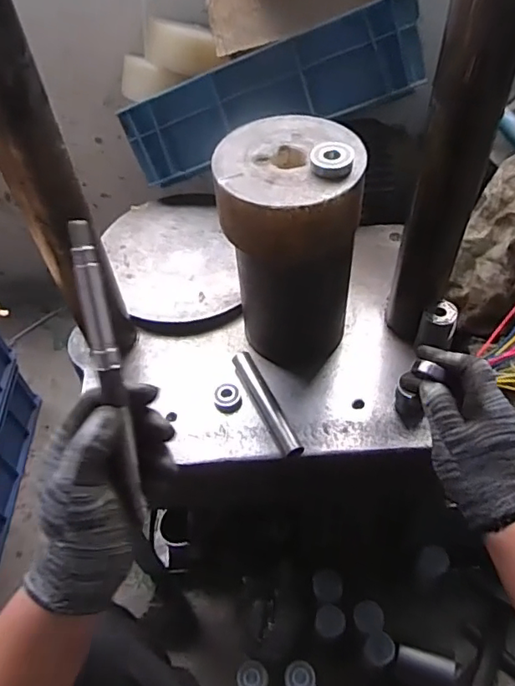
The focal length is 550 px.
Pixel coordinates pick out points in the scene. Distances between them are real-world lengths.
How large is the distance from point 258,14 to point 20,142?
433mm

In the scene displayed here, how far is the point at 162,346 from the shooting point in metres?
0.73

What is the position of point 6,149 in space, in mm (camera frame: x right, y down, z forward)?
(-222, -171, 490)

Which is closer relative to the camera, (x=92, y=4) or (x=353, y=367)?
(x=353, y=367)

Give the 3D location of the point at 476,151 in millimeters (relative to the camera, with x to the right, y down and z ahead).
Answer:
(202, -176, 510)

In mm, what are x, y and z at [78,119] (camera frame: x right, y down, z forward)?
(-366, -457, 1134)

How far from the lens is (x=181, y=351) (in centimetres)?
72.0

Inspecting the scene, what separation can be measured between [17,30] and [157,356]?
0.39 m

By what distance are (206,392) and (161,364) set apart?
76 millimetres

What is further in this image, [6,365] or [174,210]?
[6,365]

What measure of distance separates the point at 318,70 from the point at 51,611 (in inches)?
27.78

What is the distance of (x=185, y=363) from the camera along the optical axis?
708mm

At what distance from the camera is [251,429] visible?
0.64 metres

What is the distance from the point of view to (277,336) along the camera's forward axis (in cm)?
66.5

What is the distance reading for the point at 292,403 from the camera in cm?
65.9

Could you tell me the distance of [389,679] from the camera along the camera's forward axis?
0.83m

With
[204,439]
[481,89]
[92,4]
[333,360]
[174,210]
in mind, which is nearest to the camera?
[481,89]

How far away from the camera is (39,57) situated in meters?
1.03

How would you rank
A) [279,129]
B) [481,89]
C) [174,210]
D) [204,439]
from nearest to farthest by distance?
1. [481,89]
2. [279,129]
3. [204,439]
4. [174,210]

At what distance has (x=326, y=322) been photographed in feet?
2.18

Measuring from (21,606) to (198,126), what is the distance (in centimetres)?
66.5

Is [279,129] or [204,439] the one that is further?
[204,439]

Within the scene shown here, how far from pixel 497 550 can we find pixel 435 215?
0.32 metres
